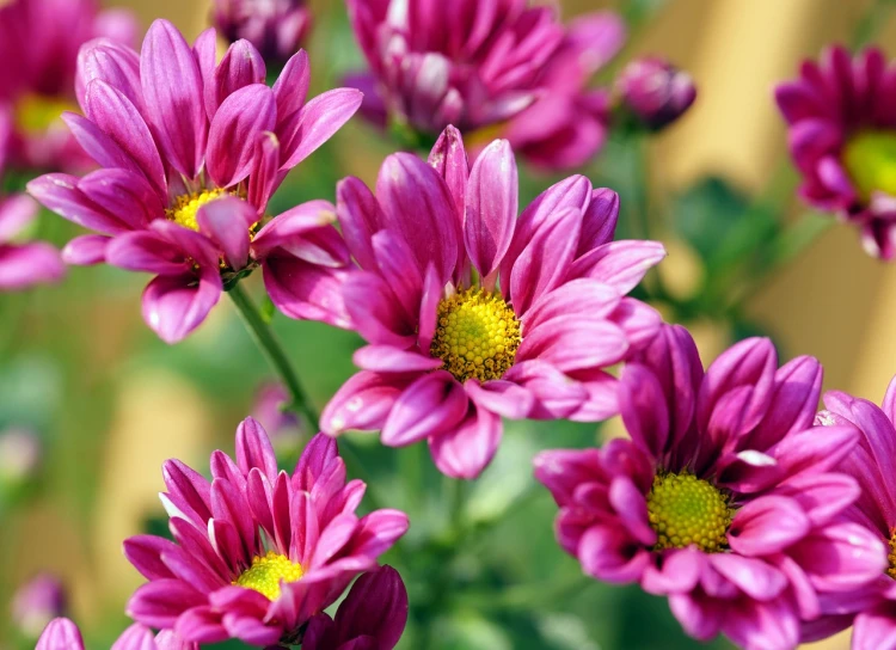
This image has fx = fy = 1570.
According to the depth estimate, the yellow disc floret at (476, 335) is 9.0 inches from the camera.
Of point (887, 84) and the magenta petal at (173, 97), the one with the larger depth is point (887, 84).
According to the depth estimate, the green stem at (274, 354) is 9.0 inches from the camera.
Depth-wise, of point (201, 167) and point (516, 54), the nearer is point (201, 167).
